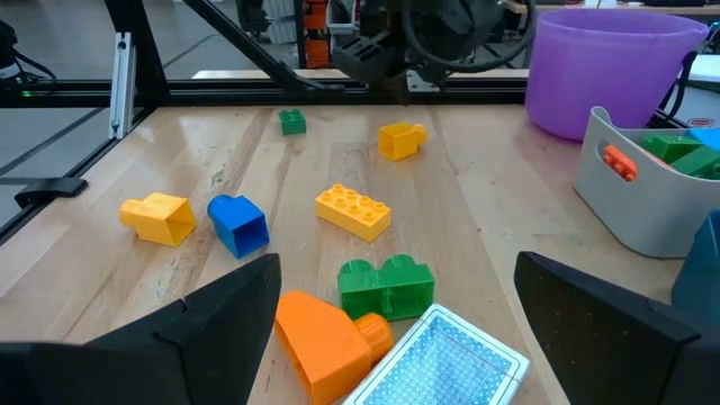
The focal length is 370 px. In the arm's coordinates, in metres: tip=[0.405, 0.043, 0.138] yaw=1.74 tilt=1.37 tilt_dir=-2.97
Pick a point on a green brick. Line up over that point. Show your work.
Green brick: pixel (386, 287)
Spot straight below the gripper: below the picture
Offset right in the picture ≈ 0.002 m
Offset up in the picture ≈ 0.089 m
Picture right, in the arm's axes = (cos(yaw), sin(yaw)) = (cos(1.74), sin(1.74)) = (-0.168, 0.986)
Picture up, in the arm's axes = (-sin(yaw), cos(yaw)) = (-0.986, -0.168)
Move = offset right × picture right + offset up × picture up = 0.002 × (-0.168, 0.986) + 0.089 × (-0.986, -0.168) = (-0.088, -0.013) m
New position = tip + move = (0.405, 0.043) + (-0.088, -0.013) = (0.317, 0.030) m
Distance to move = √((-0.088)² + (-0.013)²) = 0.089 m
Lined up before moving (within 0.02 m)? 0.089 ≥ 0.02, so no
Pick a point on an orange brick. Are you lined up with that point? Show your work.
Orange brick: pixel (321, 336)
Spot straight below the gripper: below the picture
Offset right in the picture ≈ -0.037 m
Offset up in the picture ≈ 0.052 m
Picture right, in the arm's axes = (cos(yaw), sin(yaw)) = (cos(1.74), sin(1.74)) = (-0.168, 0.986)
Picture up, in the arm's axes = (-sin(yaw), cos(yaw)) = (-0.986, -0.168)
Move = offset right × picture right + offset up × picture up = -0.037 × (-0.168, 0.986) + 0.052 × (-0.986, -0.168) = (-0.045, -0.045) m
New position = tip + move = (0.405, 0.043) + (-0.045, -0.045) = (0.360, -0.002) m
Distance to move = √((-0.045)² + (-0.045)²) = 0.064 m
Lined up (within 0.02 m)? 0.064 ≥ 0.02, so no
